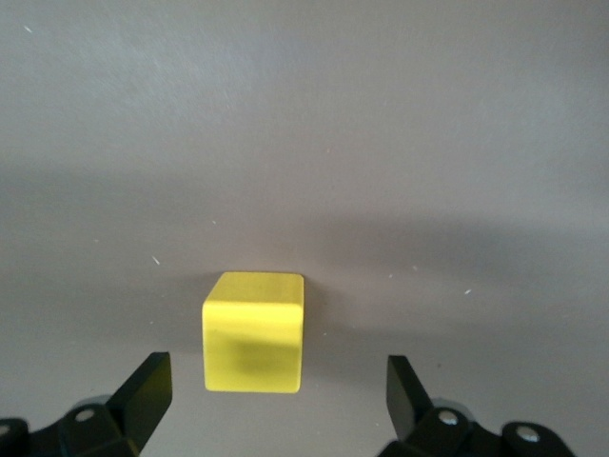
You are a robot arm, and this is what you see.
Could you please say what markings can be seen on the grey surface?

The grey surface has a few small, pale specks scattered across it.

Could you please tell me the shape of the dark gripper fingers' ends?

Angular and wedge-like

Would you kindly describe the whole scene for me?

A yellow block with slightly rounded edges sits on a plain grey surface, with soft shadows around it. Two black gripper fingers reach in from the lower left and lower right corners, on either side of the block.

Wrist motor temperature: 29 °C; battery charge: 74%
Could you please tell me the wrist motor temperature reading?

The wrist motor temperature is 29 °C.

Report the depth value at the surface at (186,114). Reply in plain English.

Roughly 207 millimetres from the viewpoint.

